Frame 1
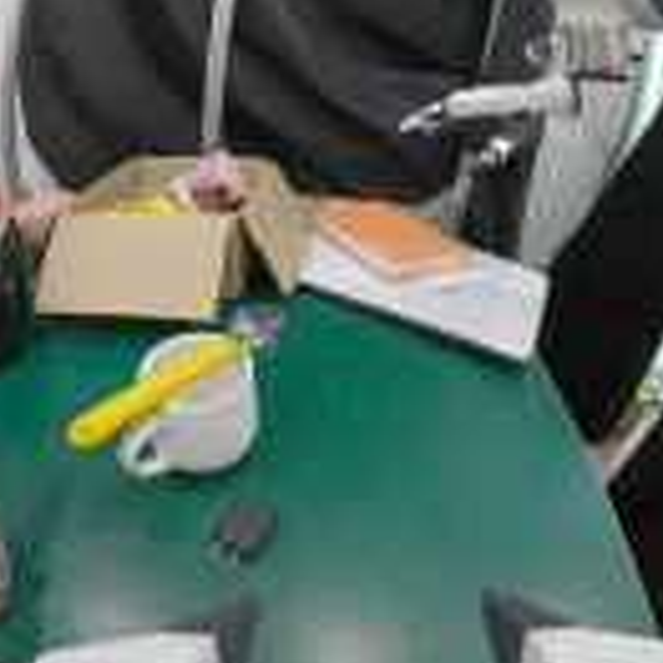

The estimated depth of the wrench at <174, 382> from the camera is 0.29 m.
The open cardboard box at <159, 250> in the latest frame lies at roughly 0.46 m from the camera.
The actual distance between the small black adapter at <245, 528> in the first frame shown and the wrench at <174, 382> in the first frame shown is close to 0.11 m.
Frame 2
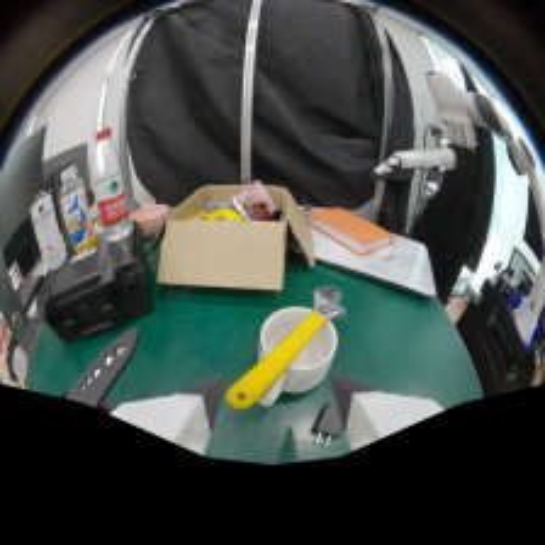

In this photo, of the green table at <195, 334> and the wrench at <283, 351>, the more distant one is the green table.
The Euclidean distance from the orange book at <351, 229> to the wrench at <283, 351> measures 0.45 m.
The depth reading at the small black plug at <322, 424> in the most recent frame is 0.20 m.
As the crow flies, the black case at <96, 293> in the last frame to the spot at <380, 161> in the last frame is 0.90 m.
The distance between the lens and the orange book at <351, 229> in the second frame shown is 0.54 m.
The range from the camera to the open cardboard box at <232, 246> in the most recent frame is 0.37 m.
